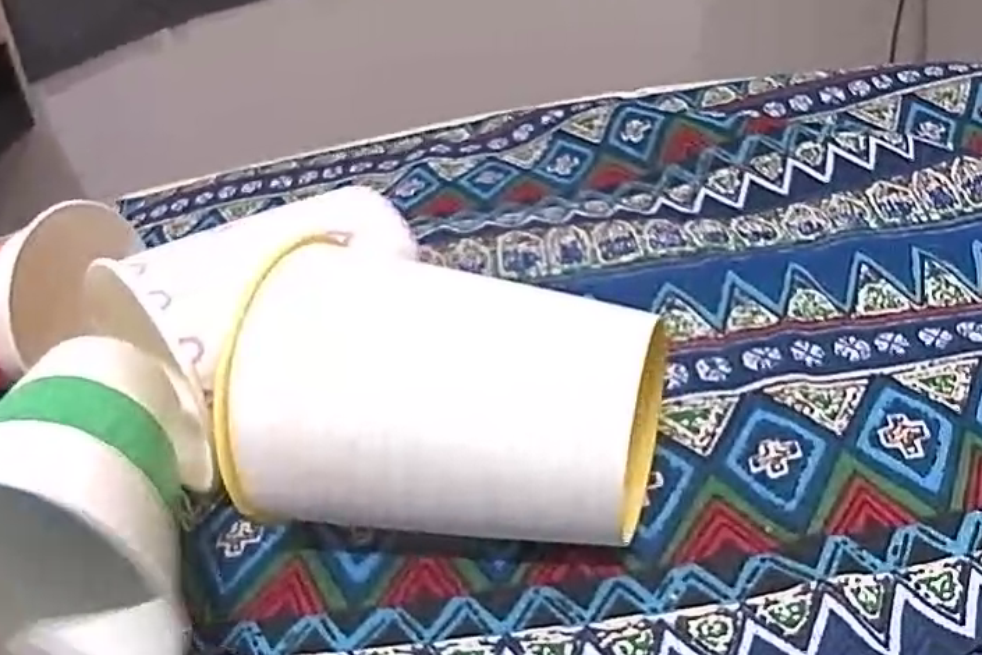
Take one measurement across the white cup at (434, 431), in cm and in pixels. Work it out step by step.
Actual size ≈ 5.8 cm
Edges: (424, 532), (450, 271)
Apparent size = √((450 - 424)² + (532 - 271)²) = 262 px
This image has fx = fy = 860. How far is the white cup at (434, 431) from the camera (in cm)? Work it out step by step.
Distance from the camera = focal length · actual size / apparent size = 860 · 5.8 / 262 = 19.0 cm
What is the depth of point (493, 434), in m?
0.174
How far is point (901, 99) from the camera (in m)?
0.379
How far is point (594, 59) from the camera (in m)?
1.014
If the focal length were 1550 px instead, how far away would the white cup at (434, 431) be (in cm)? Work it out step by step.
Distance from the camera = focal length · actual size / apparent size = 1550 · 5.8 / 262 = 34.3 cm
